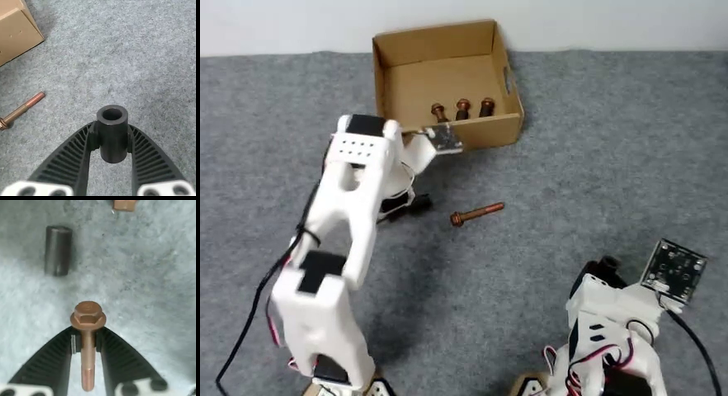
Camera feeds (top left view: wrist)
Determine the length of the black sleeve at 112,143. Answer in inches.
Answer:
The span of the black sleeve at 112,143 along its longest direction is 1.6 inches.
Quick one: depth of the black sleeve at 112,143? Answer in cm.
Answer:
In this image, the depth of the black sleeve at 112,143 is roughly 12.0 centimetres.
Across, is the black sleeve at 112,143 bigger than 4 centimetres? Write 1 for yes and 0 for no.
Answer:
0
